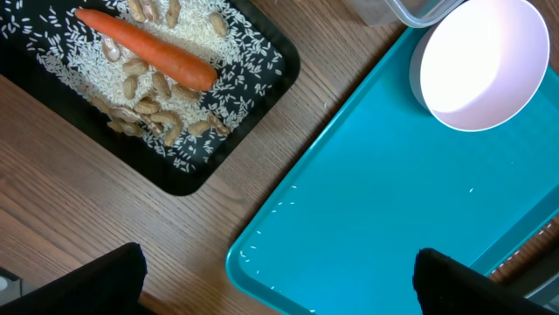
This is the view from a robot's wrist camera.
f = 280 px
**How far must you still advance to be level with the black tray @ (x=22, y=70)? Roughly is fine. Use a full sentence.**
The forward distance from the fingertips along the tool axis to the black tray @ (x=22, y=70) is 20 centimeters.

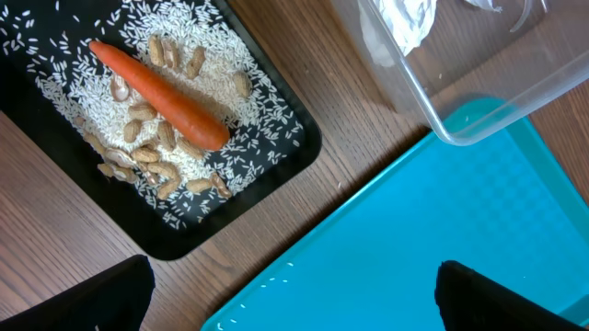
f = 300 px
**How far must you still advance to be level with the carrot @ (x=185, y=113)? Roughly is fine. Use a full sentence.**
The forward distance from the fingertips along the tool axis to the carrot @ (x=185, y=113) is 17 centimeters.

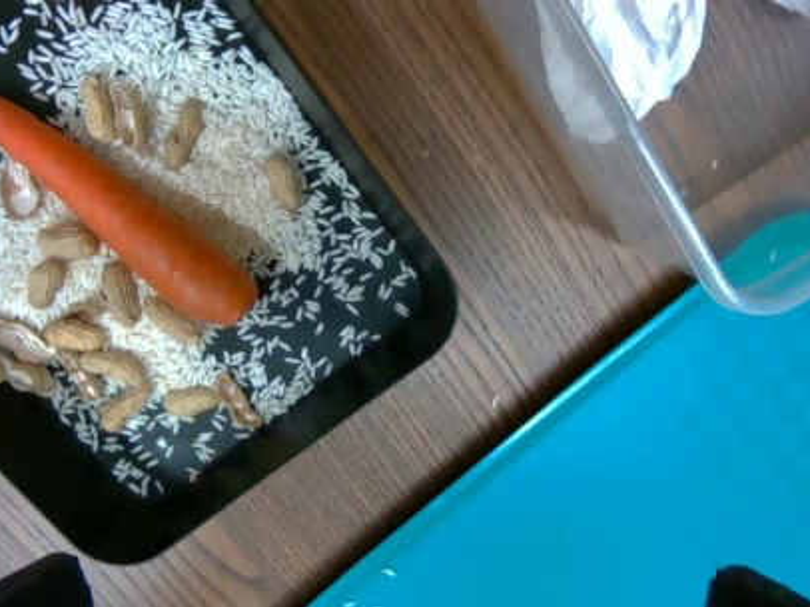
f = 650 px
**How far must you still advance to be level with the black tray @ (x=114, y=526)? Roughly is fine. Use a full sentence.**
The forward distance from the fingertips along the tool axis to the black tray @ (x=114, y=526) is 15 centimeters.

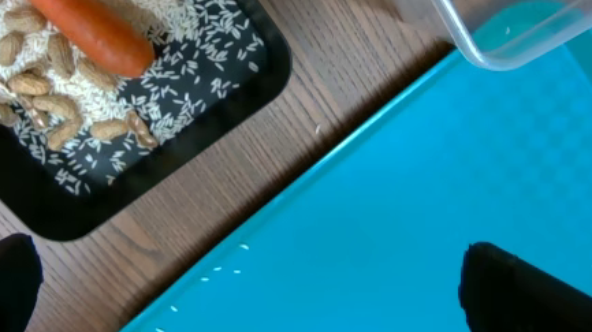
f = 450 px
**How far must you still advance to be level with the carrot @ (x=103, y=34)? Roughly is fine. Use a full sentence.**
The forward distance from the fingertips along the tool axis to the carrot @ (x=103, y=34) is 17 centimeters.

